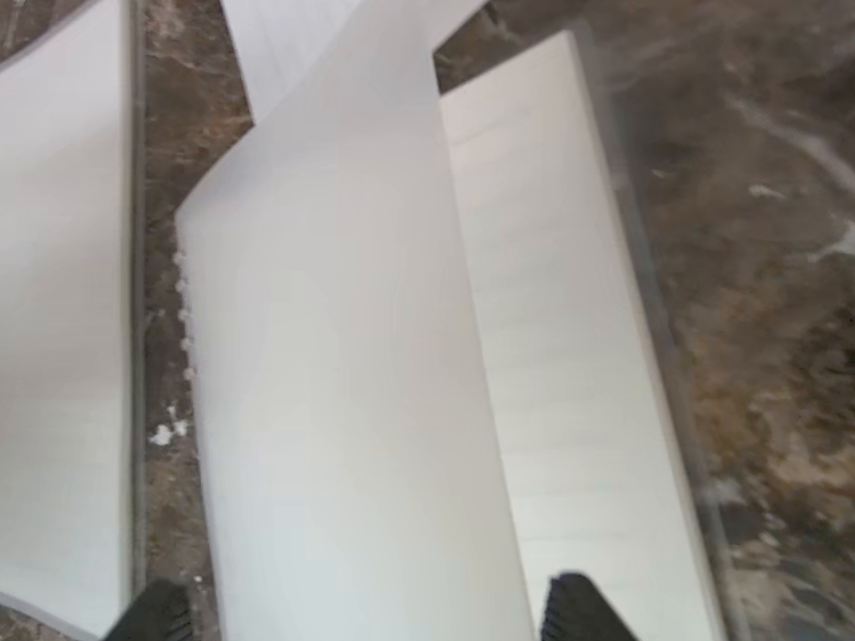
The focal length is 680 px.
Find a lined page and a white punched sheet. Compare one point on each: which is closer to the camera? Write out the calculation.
Lined page: pixel (594, 470), depth ≈ 15.0 cm
White punched sheet: pixel (38, 524), depth ≈ 30.5 cm
Comparison: 15.0 < 30.5
Closer to the camera: lined page
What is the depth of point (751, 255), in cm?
13.4
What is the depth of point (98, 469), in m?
0.28
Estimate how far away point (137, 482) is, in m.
0.27
